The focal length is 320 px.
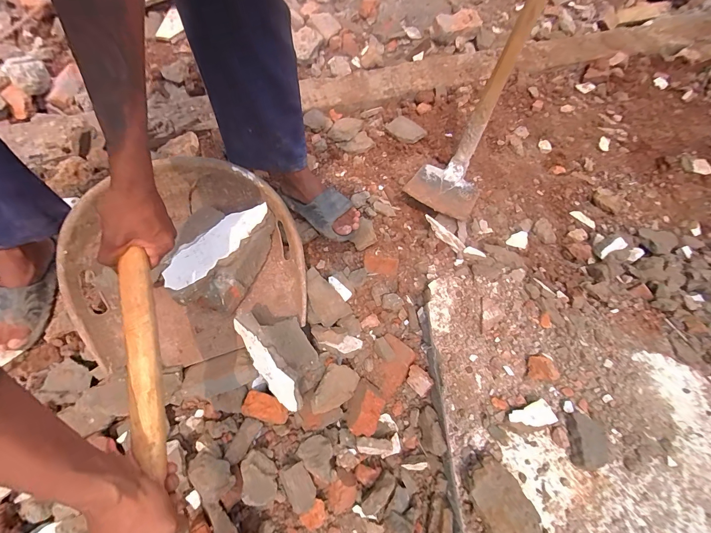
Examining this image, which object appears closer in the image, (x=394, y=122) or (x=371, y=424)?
(x=371, y=424)

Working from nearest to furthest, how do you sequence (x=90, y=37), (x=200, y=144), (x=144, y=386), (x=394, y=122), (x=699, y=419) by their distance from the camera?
(x=90, y=37) < (x=144, y=386) < (x=699, y=419) < (x=200, y=144) < (x=394, y=122)

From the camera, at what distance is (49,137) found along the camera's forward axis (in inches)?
32.49

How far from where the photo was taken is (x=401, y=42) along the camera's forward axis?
1.143 meters

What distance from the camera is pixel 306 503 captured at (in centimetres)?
53.7

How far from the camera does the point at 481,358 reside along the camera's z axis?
59.9 cm

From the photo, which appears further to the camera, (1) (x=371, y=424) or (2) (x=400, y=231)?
(2) (x=400, y=231)

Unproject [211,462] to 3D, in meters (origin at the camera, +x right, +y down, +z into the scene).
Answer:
(-0.247, 0.335, 0.543)

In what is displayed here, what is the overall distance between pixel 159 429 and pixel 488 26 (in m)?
1.632

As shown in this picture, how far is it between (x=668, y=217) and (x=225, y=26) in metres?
1.132

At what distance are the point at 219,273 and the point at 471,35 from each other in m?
1.300

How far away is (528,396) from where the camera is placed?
22.39 inches

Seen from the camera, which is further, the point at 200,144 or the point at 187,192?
the point at 200,144

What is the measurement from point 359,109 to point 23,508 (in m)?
1.157

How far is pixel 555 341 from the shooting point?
0.625 meters

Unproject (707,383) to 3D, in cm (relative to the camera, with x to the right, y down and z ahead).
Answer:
(68.3, 22.7, 61.5)

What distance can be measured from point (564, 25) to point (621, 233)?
1096 mm

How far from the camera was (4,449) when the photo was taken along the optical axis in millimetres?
236

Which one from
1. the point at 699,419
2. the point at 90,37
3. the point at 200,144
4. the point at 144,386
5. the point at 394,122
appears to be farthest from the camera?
the point at 394,122

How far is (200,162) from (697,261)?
114.8 cm

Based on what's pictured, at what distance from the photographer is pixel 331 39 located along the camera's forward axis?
3.645 ft

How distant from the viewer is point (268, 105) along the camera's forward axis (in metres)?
0.568

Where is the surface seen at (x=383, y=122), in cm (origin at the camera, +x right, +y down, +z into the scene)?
(9.0, -45.9, 100.8)
